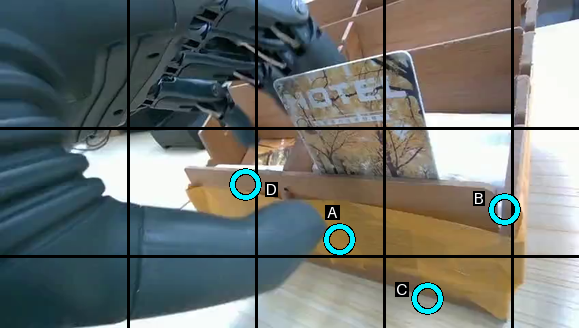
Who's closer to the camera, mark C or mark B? Out of mark C and mark B, closest to the camera is mark B.
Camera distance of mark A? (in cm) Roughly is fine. The distance from the camera to mark A comes out to 16 cm.
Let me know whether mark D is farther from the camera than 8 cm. yes
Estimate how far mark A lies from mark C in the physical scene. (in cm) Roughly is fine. Straight-line distance, mark C to mark A: 5 cm.
